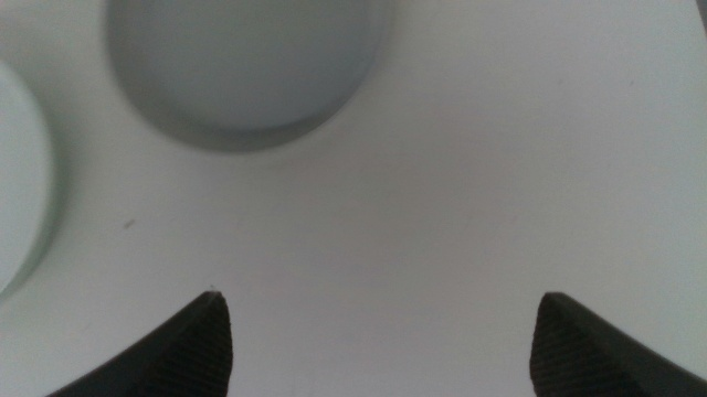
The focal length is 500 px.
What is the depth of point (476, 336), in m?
0.283
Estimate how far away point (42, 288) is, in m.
0.319
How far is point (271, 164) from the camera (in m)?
0.314
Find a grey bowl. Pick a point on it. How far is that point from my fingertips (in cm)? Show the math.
Where the fingertips would meet: pixel (377, 335), depth ≈ 11.9 cm
Grey bowl: pixel (249, 66), depth ≈ 32.6 cm
Ahead = object depth − fingertip depth = 32.6 − 11.9 = 20.7 cm
Right of the fingertips ≈ -7.1 cm
Down from the fingertips ≈ -12.0 cm
Distance = √(ahead² + right² + down²) = √(20.7² + (-7.1)² + (-12.0)²) = 25.0 cm
